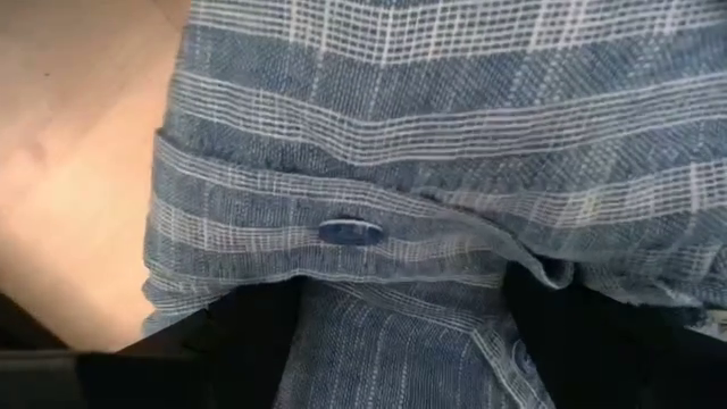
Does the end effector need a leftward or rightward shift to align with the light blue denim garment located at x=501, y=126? right
